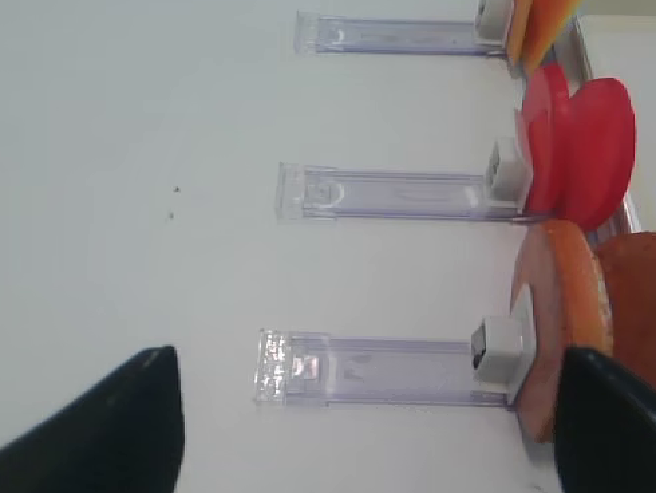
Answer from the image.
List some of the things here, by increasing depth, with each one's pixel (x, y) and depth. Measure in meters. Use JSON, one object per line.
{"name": "brown round disc", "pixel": [561, 271], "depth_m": 0.257}
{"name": "clear plastic rail", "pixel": [292, 367], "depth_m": 0.332}
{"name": "red oval disc", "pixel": [601, 141], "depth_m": 0.337}
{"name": "red oval disc", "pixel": [545, 110], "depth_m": 0.350}
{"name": "clear plastic rail", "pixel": [303, 192], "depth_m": 0.399}
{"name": "clear plastic rail", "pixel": [315, 34], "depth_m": 0.486}

